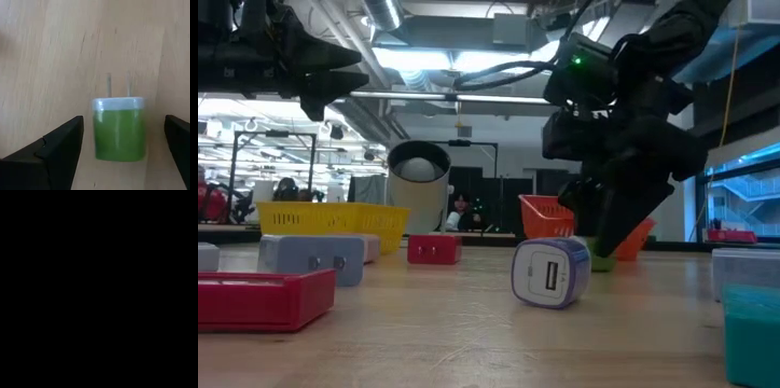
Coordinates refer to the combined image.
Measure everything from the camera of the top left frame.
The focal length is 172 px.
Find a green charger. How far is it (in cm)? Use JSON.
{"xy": [120, 128], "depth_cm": 9.4}
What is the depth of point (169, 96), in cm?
11.4
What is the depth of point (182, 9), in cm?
11.6
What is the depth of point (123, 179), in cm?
11.5
